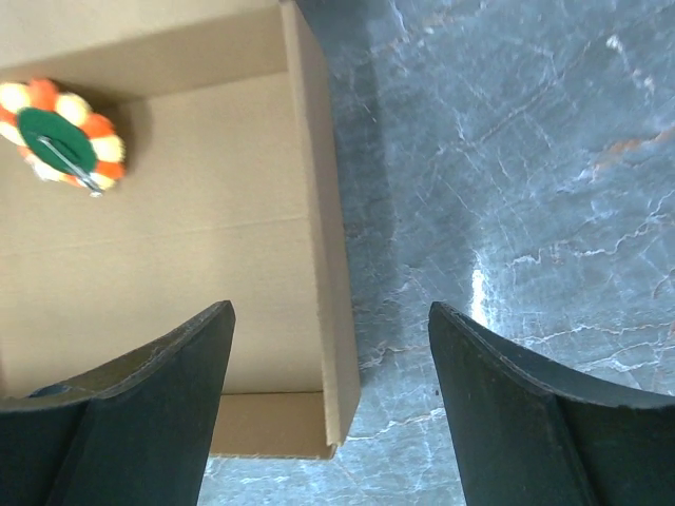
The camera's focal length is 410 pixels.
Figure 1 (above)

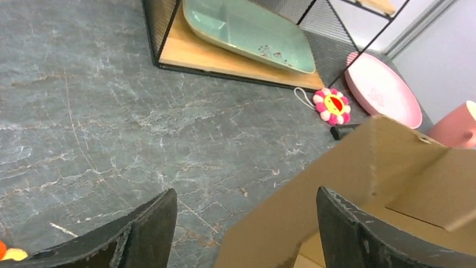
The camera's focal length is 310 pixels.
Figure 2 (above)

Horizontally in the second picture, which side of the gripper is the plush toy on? right
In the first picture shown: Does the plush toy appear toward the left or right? left
